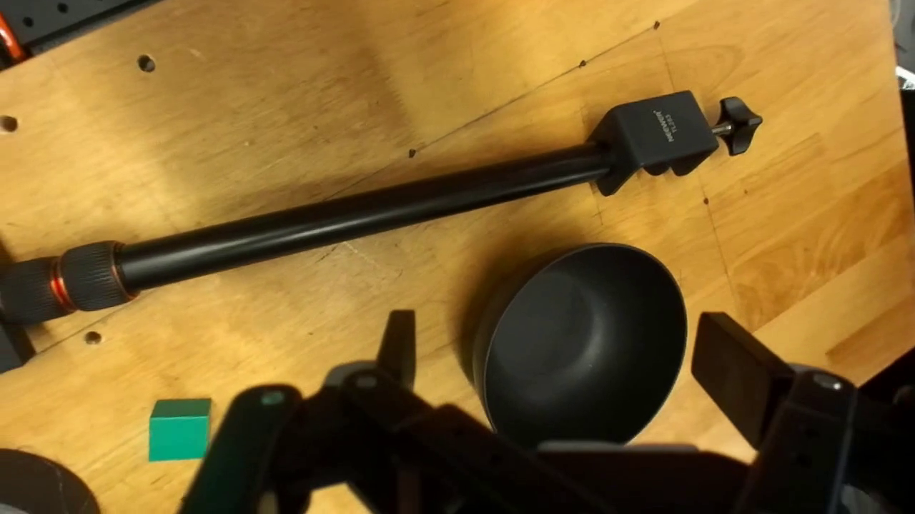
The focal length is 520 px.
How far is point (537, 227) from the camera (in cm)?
40.8
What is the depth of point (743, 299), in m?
0.493
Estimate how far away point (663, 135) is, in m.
0.355
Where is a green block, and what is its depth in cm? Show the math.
Pixel: (179, 430)
Endpoints: (179, 399), (179, 460)
Span in the image = 460 − 399 = 61 px
Actual span ≈ 3.9 cm
Depth = focal length × actual span / span in the image = 520 × 3.9 / 61 = 33.2 cm
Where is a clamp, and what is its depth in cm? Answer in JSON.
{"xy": [364, 213], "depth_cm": 32.5}
